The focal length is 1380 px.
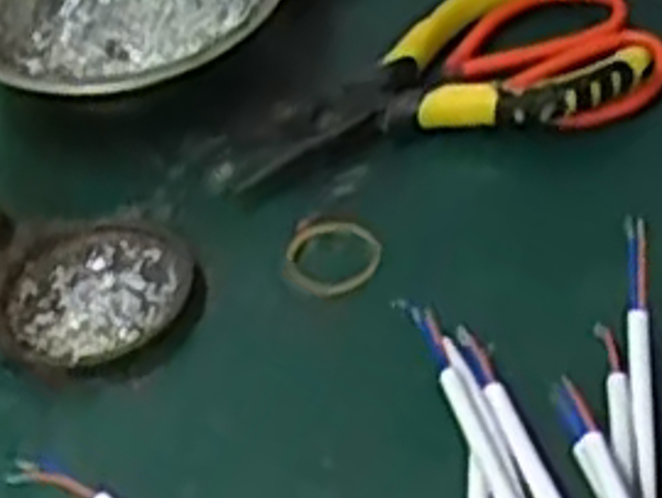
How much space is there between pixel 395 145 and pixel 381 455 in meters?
0.134

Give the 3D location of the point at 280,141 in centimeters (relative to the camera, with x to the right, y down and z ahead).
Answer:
(-1.8, -3.9, 49.3)

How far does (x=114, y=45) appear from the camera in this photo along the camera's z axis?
524mm

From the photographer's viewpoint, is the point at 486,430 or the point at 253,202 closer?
the point at 486,430

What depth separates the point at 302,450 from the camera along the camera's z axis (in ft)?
1.332

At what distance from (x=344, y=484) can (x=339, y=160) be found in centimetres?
13.8

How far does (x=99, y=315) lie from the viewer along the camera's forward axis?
1.463ft

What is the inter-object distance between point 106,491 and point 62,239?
0.388 ft

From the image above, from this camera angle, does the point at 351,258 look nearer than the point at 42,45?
Yes

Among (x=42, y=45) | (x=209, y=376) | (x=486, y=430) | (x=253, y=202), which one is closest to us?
(x=486, y=430)

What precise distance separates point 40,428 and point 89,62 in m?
0.159

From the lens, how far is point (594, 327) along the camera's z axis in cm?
42.4

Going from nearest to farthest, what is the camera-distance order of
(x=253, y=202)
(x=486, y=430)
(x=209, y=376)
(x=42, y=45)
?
(x=486, y=430) → (x=209, y=376) → (x=253, y=202) → (x=42, y=45)

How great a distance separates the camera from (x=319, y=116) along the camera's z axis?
0.506 metres

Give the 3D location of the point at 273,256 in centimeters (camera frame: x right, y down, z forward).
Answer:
(-1.9, 0.2, 46.5)

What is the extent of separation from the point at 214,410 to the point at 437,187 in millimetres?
113

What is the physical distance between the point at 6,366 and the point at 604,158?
0.208m

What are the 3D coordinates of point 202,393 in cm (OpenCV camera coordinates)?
(-3.9, 4.4, 42.7)

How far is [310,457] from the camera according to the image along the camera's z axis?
1.321 feet

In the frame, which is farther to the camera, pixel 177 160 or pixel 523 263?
pixel 177 160

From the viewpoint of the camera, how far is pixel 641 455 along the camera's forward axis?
0.382 m

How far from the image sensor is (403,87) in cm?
49.6

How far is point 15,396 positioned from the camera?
431 mm
